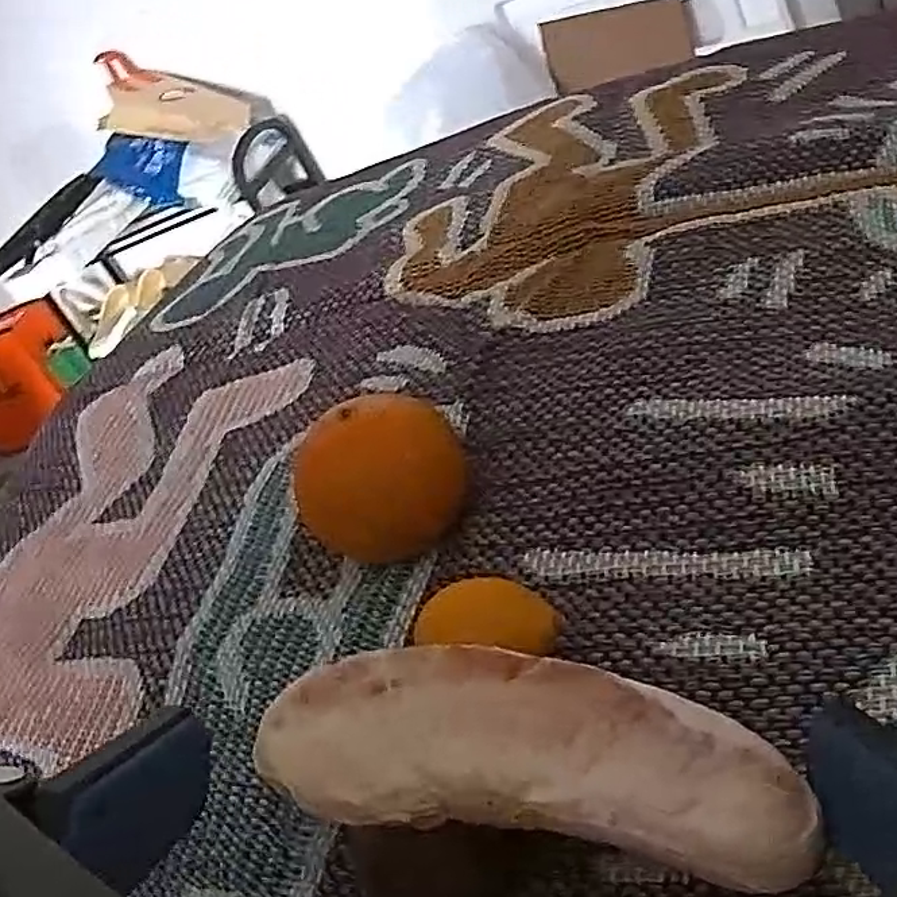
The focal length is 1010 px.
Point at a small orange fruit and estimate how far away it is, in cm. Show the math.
Position in the image: (378, 471)
Edges: (293, 478), (467, 478)
Size in the image = 467 - 293 = 174 px
Physical size ≈ 4.1 cm
Depth = focal length · physical size / size in the image = 1010 · 4.1 / 174 = 23.8 cm
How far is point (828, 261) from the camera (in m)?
0.252
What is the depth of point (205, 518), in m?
0.289
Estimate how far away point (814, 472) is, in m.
0.198
